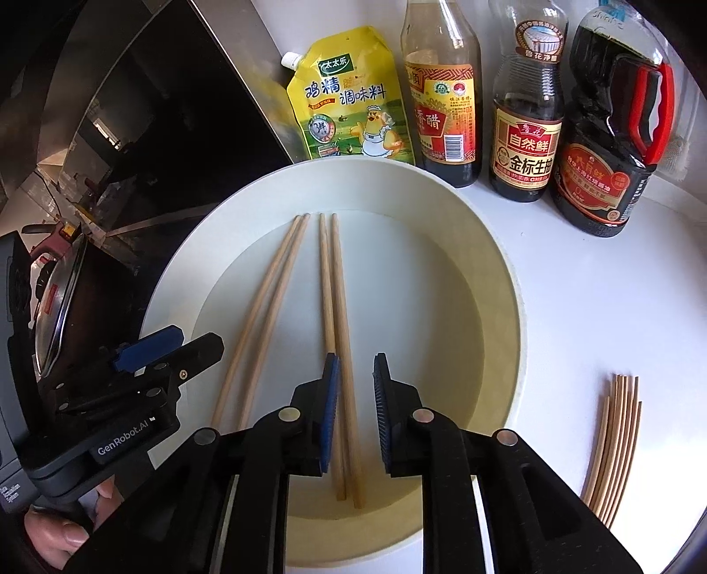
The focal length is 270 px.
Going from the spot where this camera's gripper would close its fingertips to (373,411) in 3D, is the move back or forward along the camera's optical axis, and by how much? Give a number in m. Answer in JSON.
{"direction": "forward", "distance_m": 0.039}

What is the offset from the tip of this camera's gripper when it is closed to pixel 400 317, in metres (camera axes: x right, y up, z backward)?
(0.031, 0.025, -0.061)

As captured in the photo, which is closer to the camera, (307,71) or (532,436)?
(532,436)

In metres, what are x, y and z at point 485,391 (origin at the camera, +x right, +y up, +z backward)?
(0.078, -0.054, -0.143)

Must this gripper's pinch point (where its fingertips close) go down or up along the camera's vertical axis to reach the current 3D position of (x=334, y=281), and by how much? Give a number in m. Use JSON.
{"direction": "up", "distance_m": 0.052}

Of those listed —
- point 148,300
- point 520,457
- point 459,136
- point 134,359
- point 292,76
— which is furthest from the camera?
point 148,300

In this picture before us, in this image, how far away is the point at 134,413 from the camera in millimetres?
72

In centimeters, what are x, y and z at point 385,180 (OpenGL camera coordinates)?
(2.3, 9.3, -19.6)

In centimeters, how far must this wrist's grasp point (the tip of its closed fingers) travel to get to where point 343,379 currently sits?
5.4

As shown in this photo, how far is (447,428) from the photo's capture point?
7.0 cm

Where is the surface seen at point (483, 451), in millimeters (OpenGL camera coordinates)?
(39, -46, -66)

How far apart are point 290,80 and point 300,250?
20.6cm

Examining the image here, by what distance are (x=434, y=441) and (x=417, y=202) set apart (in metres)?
0.17

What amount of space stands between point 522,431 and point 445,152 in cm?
24.2

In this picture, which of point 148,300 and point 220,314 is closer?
point 220,314

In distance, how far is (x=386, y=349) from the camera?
0.18 metres

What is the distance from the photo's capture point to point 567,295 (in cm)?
17.9

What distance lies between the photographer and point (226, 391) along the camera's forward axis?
0.20 metres

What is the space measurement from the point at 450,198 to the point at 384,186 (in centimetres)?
6.4

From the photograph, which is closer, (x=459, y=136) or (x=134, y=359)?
(x=134, y=359)

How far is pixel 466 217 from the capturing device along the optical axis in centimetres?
15.1

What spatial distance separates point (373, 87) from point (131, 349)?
310 mm

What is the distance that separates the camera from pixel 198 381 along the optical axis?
217 millimetres

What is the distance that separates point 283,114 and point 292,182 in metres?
0.10

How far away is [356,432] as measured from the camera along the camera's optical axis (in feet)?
0.54

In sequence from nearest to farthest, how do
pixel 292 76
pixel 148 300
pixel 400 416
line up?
1. pixel 400 416
2. pixel 292 76
3. pixel 148 300

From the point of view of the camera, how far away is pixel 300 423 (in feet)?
0.24
